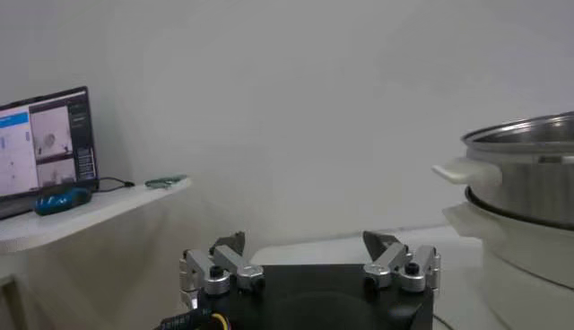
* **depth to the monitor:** 72.2 cm
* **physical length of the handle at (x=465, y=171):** 7.7 cm
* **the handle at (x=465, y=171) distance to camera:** 30.7 cm
